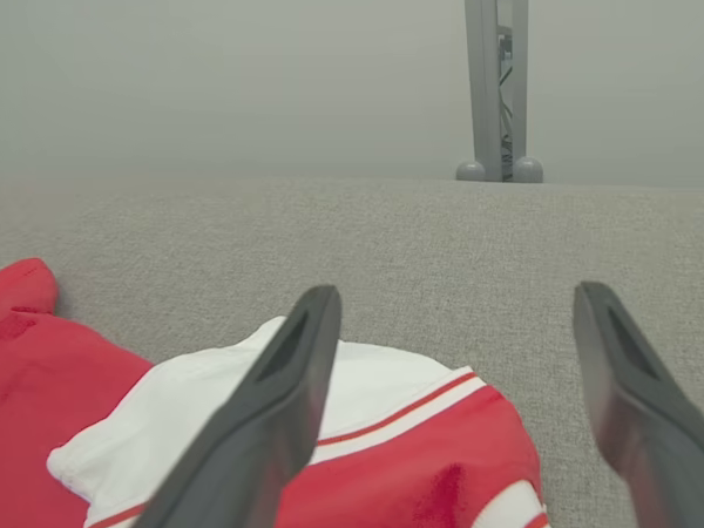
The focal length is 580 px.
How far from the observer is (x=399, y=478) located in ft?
0.57

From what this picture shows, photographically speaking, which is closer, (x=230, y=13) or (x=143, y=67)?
(x=230, y=13)

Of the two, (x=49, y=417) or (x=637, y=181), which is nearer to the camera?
(x=49, y=417)

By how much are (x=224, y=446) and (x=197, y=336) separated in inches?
10.39

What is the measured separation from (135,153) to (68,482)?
0.73 metres

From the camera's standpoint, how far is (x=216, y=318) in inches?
13.44

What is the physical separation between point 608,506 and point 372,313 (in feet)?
0.51

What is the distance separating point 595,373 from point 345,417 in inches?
6.27

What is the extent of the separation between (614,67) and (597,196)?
0.30m

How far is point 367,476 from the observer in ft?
0.63

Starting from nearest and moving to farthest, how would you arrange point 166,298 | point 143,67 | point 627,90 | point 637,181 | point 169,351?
1. point 169,351
2. point 166,298
3. point 627,90
4. point 637,181
5. point 143,67

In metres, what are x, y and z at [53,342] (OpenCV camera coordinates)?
(-0.140, 0.037, 0.302)

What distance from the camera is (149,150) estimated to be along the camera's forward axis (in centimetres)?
89.2

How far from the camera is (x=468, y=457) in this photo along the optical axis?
16.4 centimetres

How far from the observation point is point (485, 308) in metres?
0.31

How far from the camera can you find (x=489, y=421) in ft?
0.70

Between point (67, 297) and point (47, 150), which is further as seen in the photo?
point (47, 150)

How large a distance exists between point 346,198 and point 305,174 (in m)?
0.39

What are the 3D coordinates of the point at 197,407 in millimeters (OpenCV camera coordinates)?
(-62, 59, 251)

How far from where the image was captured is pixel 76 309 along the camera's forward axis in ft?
1.23

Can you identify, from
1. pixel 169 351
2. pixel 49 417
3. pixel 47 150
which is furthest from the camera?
pixel 47 150

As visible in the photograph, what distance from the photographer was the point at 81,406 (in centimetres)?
27.6

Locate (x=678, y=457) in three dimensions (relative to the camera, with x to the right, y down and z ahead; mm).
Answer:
(40, 24, 67)
